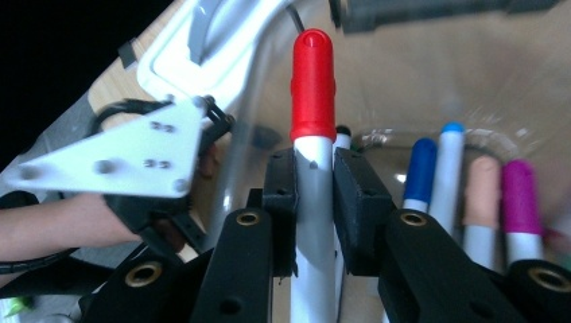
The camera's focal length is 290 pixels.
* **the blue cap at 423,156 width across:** 0.017 m.
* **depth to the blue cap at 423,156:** 0.204 m.
